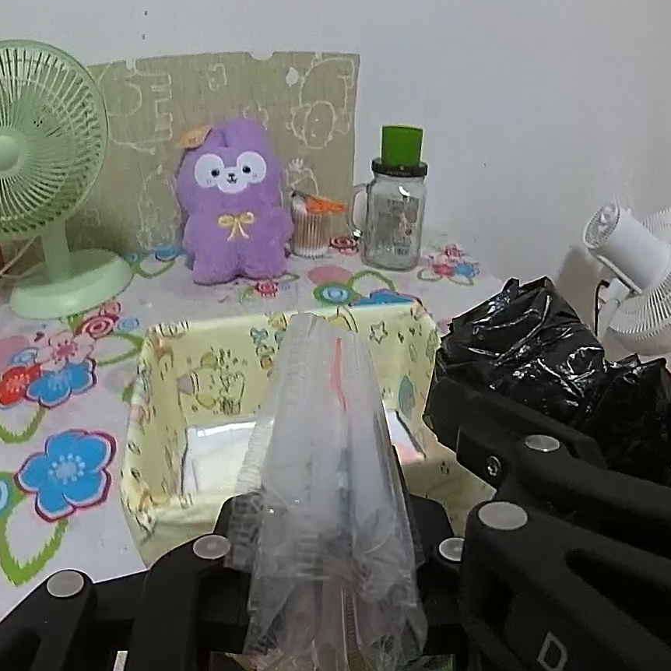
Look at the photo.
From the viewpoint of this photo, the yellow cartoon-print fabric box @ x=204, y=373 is 32.4 cm away.
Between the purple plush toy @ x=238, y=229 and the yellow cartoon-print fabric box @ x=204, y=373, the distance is 28.0 cm.
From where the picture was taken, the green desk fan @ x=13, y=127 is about 35.2 cm away.
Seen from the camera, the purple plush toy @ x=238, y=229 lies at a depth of 55.9 cm.
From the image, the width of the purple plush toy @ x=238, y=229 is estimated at 12.7 cm.
